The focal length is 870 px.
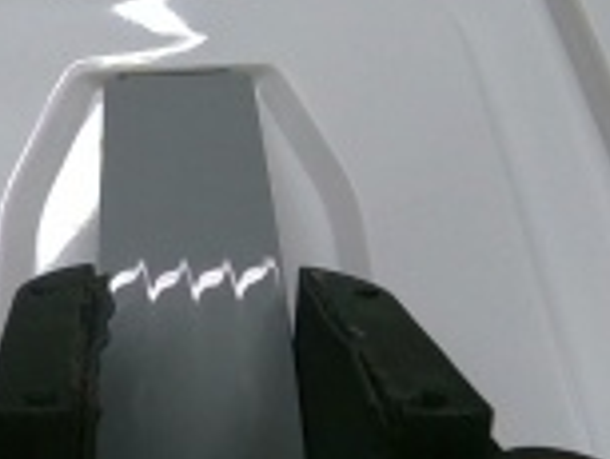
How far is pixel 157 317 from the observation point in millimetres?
102

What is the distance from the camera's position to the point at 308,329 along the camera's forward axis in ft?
0.322

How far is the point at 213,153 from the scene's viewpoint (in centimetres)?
12.2

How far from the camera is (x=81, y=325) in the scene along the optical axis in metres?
0.089

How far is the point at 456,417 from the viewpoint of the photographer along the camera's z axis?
76 mm

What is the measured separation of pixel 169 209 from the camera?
0.114m

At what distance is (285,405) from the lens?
98mm

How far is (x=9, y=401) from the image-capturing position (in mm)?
72

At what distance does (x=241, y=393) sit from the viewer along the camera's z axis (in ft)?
0.320
